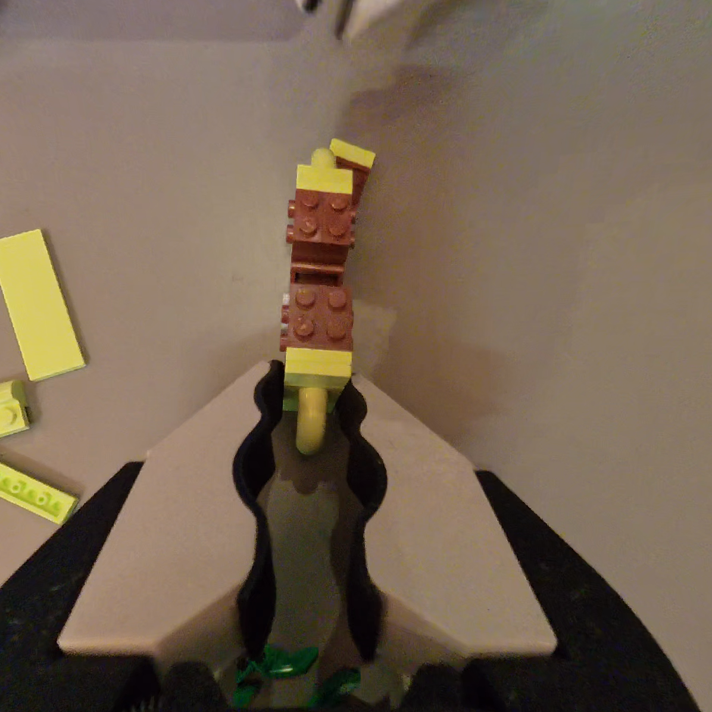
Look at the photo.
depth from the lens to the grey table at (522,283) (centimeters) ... 18.2
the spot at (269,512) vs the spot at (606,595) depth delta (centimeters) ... 6.9
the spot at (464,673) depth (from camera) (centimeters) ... 5.9
